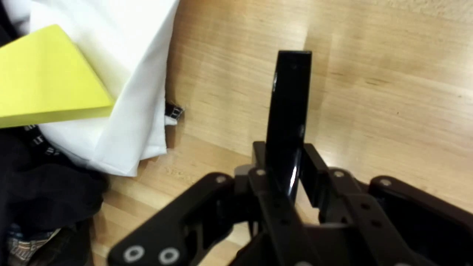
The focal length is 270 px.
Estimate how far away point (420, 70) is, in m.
0.17
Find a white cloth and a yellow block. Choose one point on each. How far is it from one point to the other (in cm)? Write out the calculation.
White cloth: at (144, 88), depth ≈ 19.7 cm
Yellow block: at (47, 77), depth ≈ 19.6 cm
Offset in the image plane ≈ 7.0 cm
Depth offset = 19.7 - 19.6 = 0.1 cm
Straight-line distance = √(offset in the image plane² + depth offset²) = √(7.0² + 0.1²) = 7.0 cm
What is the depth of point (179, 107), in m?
0.24
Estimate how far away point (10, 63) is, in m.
0.19
